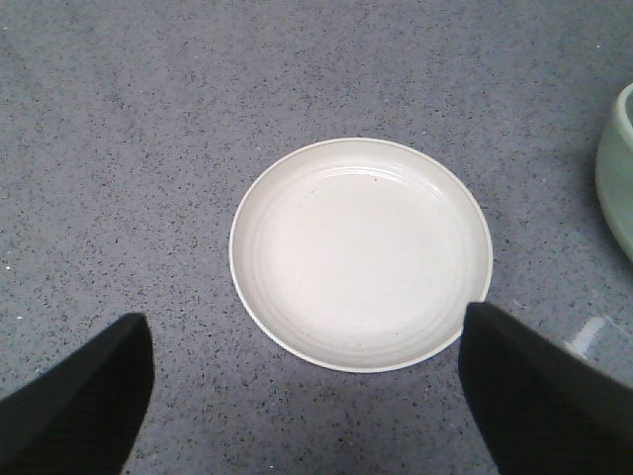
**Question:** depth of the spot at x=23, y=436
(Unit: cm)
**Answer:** around 7.0 centimeters

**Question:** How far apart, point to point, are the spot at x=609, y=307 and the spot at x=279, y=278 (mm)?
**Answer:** around 247 millimeters

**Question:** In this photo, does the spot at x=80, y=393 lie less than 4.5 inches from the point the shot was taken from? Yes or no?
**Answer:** yes

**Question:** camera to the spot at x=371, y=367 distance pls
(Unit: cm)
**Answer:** around 32.7 centimeters

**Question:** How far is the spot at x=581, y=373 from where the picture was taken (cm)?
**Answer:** around 8.5 centimeters

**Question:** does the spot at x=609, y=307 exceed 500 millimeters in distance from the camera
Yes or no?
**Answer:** no

